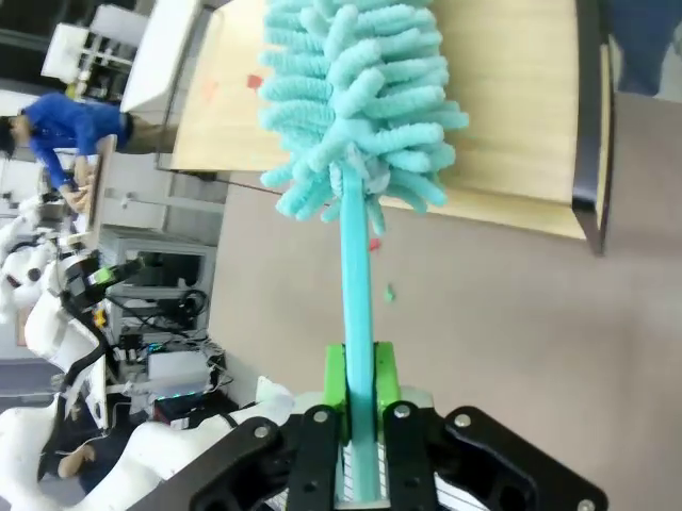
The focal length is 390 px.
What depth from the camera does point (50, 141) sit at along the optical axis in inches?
60.99

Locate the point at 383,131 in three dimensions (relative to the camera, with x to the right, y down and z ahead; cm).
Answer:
(1.6, -4.9, 13.7)

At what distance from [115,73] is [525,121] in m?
5.318

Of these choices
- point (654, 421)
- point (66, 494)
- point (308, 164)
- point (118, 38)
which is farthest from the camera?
point (118, 38)

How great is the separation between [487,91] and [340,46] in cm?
9.3

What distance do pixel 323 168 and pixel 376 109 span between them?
3.0 cm

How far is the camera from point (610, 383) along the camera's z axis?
0.386 meters

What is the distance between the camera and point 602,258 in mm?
405

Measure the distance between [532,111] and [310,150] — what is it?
114 mm

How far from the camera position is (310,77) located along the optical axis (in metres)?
0.142

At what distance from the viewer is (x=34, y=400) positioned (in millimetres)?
3402

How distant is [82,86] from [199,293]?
134.94 inches

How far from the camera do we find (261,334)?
80.1cm

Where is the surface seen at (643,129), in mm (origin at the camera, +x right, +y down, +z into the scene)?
(389, -172, 362)

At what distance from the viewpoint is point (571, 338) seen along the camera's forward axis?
0.426 m

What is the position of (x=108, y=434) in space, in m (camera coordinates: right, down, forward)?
(-1.382, 1.021, 1.820)

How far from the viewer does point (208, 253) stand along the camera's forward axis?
2260 mm

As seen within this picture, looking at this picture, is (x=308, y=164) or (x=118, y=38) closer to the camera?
(x=308, y=164)

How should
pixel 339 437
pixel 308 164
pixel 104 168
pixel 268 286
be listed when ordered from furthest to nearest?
pixel 104 168 → pixel 268 286 → pixel 308 164 → pixel 339 437

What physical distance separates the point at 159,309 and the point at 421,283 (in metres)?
2.083

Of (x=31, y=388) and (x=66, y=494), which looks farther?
(x=31, y=388)

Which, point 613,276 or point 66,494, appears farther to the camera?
point 66,494

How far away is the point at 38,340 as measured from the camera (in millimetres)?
609
